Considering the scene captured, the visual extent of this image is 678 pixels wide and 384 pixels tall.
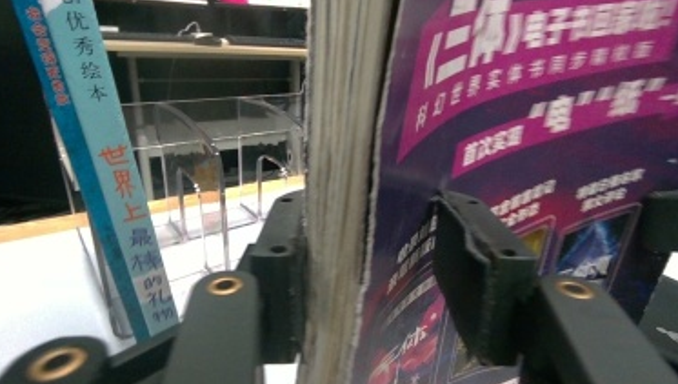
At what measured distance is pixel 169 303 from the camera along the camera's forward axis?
13.1 cm

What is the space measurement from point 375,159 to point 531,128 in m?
0.074

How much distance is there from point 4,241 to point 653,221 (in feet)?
1.580

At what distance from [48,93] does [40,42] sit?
16mm

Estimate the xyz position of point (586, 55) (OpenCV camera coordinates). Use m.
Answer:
(0.078, -0.043, 0.126)

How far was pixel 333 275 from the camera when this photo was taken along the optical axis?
0.083 meters

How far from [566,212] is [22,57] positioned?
1.768 meters

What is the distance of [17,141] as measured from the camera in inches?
58.63

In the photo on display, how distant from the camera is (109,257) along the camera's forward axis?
160mm

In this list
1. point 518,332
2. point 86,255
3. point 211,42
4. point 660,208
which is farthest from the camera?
point 211,42

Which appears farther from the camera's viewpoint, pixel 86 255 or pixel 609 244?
pixel 86 255

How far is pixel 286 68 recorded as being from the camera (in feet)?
6.752

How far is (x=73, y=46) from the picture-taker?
0.091 metres

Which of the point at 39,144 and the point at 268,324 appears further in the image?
the point at 39,144

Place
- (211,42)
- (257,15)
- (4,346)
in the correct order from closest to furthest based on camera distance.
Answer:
1. (4,346)
2. (211,42)
3. (257,15)

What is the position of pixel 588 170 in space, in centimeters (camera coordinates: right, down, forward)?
(9.3, -0.8, 14.8)

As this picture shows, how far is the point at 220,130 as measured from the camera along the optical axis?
0.395m

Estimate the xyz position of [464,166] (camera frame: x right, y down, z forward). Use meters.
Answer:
(0.038, -0.008, 0.120)

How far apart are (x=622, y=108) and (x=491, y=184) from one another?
0.199 feet

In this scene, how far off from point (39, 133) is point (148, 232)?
1.740m

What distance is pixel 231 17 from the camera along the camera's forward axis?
6.018 ft

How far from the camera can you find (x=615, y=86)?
0.448ft

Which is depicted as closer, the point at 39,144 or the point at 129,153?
the point at 129,153
